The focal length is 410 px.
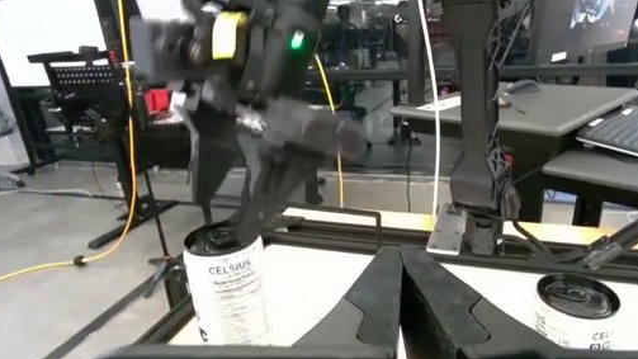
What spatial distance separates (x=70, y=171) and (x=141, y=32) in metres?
4.637

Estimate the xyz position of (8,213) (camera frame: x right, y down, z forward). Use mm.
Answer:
(-2409, 271, 3400)

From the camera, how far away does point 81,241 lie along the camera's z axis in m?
2.824

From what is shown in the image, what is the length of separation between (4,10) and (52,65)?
2.187m

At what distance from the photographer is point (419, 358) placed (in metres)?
0.079

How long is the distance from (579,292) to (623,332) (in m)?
0.248

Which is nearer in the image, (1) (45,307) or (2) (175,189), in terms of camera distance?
(1) (45,307)

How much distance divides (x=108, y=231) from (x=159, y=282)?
3.036 ft

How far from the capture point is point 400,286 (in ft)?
0.256

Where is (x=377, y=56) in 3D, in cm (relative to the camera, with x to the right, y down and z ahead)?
(46.6, -96.6, 322.4)

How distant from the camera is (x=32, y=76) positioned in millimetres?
3998

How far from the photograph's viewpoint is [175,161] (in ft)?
12.380

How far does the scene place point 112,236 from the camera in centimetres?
283.0

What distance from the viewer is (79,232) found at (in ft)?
9.711

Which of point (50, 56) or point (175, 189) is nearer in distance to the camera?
point (50, 56)

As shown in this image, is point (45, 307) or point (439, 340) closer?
point (439, 340)

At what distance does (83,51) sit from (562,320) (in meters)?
2.478

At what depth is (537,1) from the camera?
691 mm

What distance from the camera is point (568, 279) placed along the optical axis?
28.7cm

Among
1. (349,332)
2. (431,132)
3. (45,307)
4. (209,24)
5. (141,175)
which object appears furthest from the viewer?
(141,175)

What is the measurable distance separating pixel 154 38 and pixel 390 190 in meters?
2.936

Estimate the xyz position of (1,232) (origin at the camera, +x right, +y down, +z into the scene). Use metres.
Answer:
(-2.213, 0.377, 3.061)

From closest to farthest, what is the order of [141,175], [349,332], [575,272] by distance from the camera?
[349,332] → [575,272] → [141,175]
